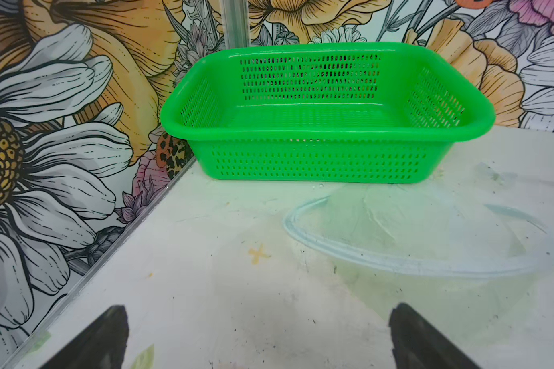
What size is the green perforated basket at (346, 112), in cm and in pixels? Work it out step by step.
Real size ≈ 36.2 cm
Opposite edges: (162, 109), (494, 114)
Size in pixels = sqrt((494 - 162)^2 + (114 - 109)^2) = 332 px
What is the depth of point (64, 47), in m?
0.267
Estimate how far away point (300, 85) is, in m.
0.498
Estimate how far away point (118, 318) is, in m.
0.090
